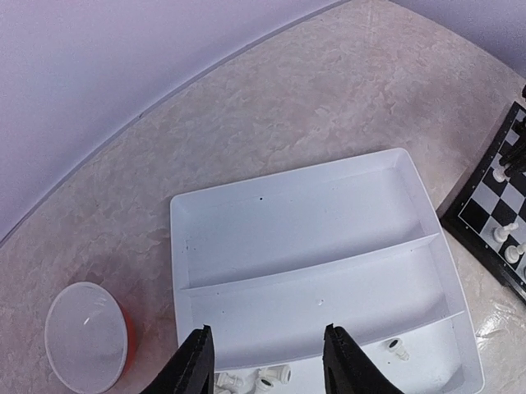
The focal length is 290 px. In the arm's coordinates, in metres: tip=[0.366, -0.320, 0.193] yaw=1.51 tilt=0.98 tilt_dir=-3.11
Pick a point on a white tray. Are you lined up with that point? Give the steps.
White tray: pixel (283, 254)
Spot straight below the gripper: (292, 344)
Error right in the image ≈ -0.006 m
Error up in the image ≈ 0.091 m
Image right, in the arm's axes = (cos(yaw), sin(yaw)) = (cos(1.51), sin(1.51)) = (0.061, 0.998)
Image up, in the arm's axes = (-sin(yaw), cos(yaw)) = (-0.998, 0.061)
Move = error right × image right + error up × image up = -0.006 × (0.061, 0.998) + 0.091 × (-0.998, 0.061) = (-0.091, 0.000) m
Goal = tip + move = (0.366, -0.320) + (-0.091, 0.000) = (0.275, -0.320) m
Distance to move = √((-0.091)² + 0.000²) = 0.091 m
Lined up (within 0.02 m)? 0.091 ≥ 0.02, so no
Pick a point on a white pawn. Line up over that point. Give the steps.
White pawn: pixel (501, 233)
Spot straight below the gripper: (292, 344)
Error right in the image ≈ 0.235 m
Error up in the image ≈ 0.076 m
Image right, in the arm's axes = (cos(yaw), sin(yaw)) = (cos(1.51), sin(1.51)) = (0.061, 0.998)
Image up, in the arm's axes = (-sin(yaw), cos(yaw)) = (-0.998, 0.061)
Move = error right × image right + error up × image up = 0.235 × (0.061, 0.998) + 0.076 × (-0.998, 0.061) = (-0.062, 0.239) m
Goal = tip + move = (0.366, -0.320) + (-0.062, 0.239) = (0.304, -0.081) m
Distance to move = √((-0.062)² + 0.239²) = 0.247 m
Lined up to begin with (within 0.02 m)? 0.247 ≥ 0.02, so no
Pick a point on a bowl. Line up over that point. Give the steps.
Bowl: pixel (88, 332)
Spot straight below the gripper: (292, 344)
Error right in the image ≈ -0.227 m
Error up in the image ≈ -0.004 m
Image right, in the arm's axes = (cos(yaw), sin(yaw)) = (cos(1.51), sin(1.51)) = (0.061, 0.998)
Image up, in the arm's axes = (-sin(yaw), cos(yaw)) = (-0.998, 0.061)
Move = error right × image right + error up × image up = -0.227 × (0.061, 0.998) + (-0.004) × (-0.998, 0.061) = (-0.010, -0.227) m
Goal = tip + move = (0.366, -0.320) + (-0.010, -0.227) = (0.356, -0.547) m
Distance to move = √((-0.010)² + (-0.227)²) = 0.227 m
Lined up to begin with (within 0.02 m)? 0.227 ≥ 0.02, so no
